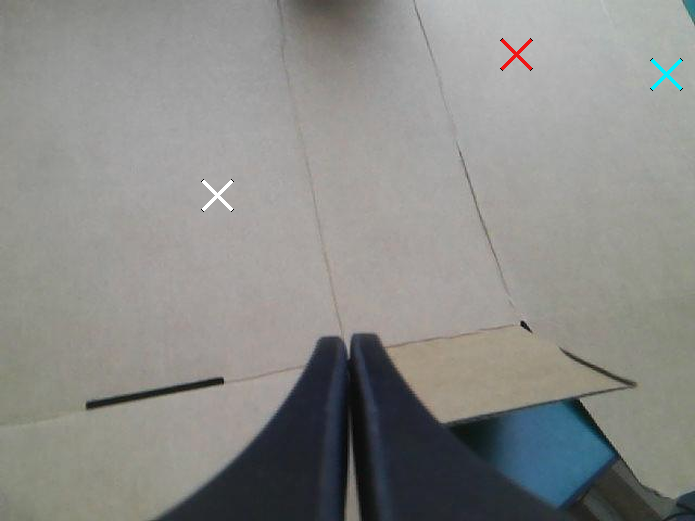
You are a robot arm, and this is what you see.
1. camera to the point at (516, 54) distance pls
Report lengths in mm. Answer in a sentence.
In this image, the depth of the point at (516, 54) is roughly 472 mm.
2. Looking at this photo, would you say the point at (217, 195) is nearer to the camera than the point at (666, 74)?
Yep.
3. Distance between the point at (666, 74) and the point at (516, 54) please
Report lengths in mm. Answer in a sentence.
The Euclidean distance from the point at (666, 74) to the point at (516, 54) measures 139 mm.
